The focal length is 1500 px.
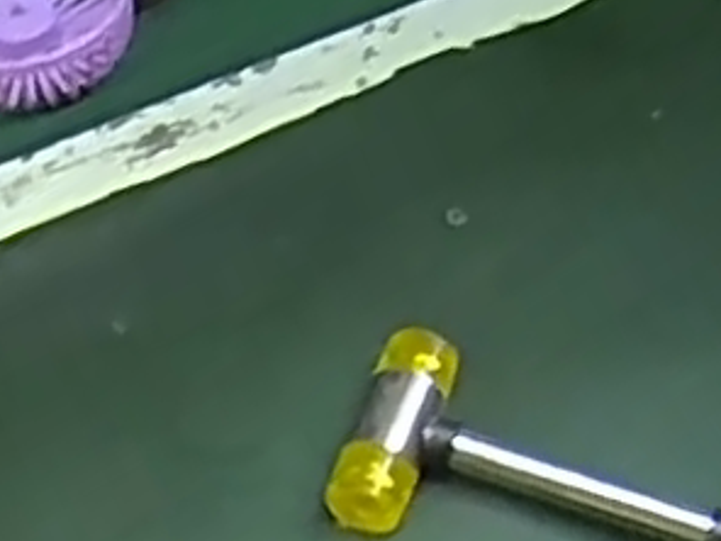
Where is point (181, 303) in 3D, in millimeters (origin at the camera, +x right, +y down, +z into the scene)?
(-60, 11, 504)

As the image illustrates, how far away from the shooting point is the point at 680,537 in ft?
1.435

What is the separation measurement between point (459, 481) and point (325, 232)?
0.364ft

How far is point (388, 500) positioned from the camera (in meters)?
0.440

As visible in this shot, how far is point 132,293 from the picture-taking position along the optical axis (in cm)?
50.3

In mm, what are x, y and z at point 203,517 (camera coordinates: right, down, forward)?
(-48, 76, 458)

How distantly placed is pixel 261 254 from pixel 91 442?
0.090 metres

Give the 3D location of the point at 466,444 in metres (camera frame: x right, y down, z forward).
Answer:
(0.032, 0.052, 0.447)

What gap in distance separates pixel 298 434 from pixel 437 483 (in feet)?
0.157

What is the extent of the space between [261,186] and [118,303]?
0.233 ft

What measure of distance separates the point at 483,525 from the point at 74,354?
0.145 metres

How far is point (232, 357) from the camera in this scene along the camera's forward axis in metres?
0.492

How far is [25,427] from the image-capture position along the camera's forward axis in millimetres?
472

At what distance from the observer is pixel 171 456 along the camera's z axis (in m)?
0.470

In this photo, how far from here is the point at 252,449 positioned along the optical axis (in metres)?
0.471

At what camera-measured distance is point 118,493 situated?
0.463 m

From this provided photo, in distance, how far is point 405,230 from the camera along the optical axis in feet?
1.726

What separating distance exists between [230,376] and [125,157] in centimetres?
10.6
